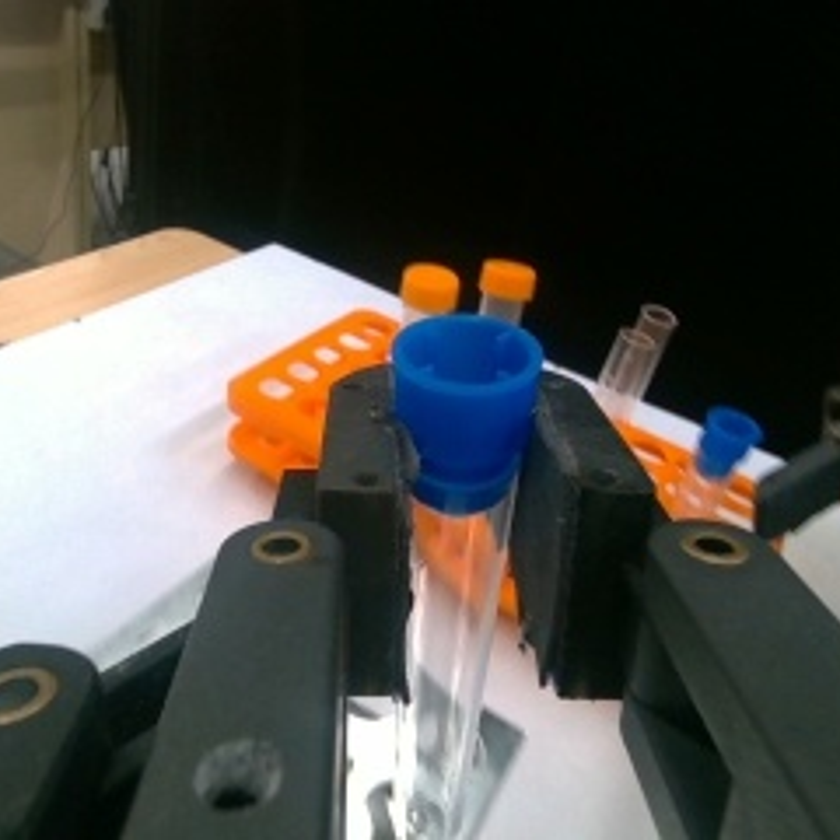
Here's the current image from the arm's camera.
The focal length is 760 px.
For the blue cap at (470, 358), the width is 0.7 inches.
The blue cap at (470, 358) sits 4.5 inches from the camera.
